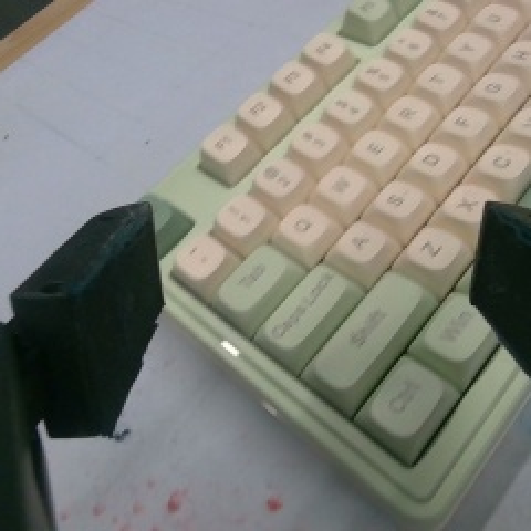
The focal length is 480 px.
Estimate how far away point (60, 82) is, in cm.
30.4
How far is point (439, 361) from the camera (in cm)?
12.3
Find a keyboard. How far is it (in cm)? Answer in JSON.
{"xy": [450, 105], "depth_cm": 16.8}
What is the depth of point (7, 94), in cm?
31.4
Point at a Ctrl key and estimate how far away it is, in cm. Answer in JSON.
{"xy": [401, 414], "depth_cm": 11.7}
